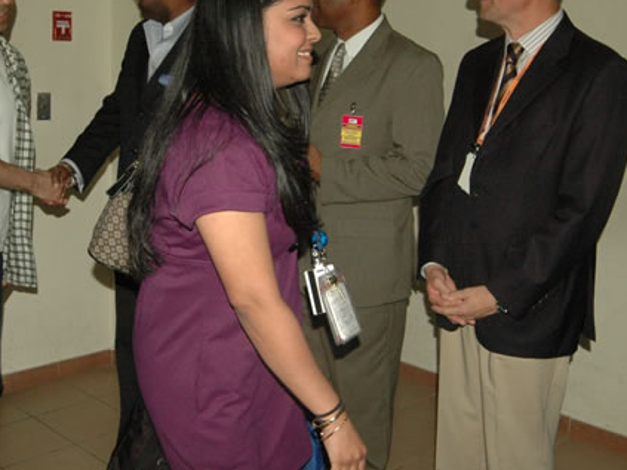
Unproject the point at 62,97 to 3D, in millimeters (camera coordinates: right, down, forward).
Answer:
(-1241, -683, 3775)

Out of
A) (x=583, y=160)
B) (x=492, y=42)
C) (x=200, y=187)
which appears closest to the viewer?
(x=200, y=187)

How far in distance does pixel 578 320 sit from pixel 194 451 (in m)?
1.30

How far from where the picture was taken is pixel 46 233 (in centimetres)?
385

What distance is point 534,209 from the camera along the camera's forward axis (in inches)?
89.7

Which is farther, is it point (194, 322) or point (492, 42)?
point (492, 42)

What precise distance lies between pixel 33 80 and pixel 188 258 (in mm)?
2498

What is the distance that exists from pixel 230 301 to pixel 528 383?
1.18 meters

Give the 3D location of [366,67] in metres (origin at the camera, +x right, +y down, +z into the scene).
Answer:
(0.18, -0.56, 2.63)

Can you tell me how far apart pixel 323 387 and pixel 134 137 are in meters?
1.56

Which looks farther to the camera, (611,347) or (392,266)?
(611,347)

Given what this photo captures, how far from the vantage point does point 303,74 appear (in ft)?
5.31

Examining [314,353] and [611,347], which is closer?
[314,353]

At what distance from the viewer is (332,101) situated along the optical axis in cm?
266

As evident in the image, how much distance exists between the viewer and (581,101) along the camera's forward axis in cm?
221

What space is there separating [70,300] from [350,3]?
7.38ft

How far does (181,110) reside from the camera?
1.54 m

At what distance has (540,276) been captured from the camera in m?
2.23

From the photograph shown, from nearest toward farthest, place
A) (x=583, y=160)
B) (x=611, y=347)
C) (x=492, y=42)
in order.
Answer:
(x=583, y=160), (x=492, y=42), (x=611, y=347)

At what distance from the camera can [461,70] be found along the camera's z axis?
2624 mm

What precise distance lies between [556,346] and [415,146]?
74 cm

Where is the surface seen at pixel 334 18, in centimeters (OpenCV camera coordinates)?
(7, -75, 272)

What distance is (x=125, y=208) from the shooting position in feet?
6.35
